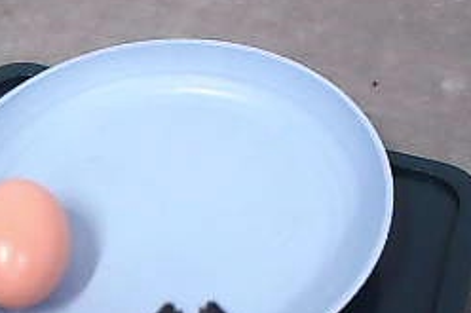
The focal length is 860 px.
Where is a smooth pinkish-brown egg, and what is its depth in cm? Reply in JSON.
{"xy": [18, 241], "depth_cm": 33.7}
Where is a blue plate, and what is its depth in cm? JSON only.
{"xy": [188, 167], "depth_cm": 40.5}
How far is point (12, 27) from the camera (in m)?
0.514
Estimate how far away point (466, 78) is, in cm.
46.3
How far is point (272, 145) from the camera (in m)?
0.409
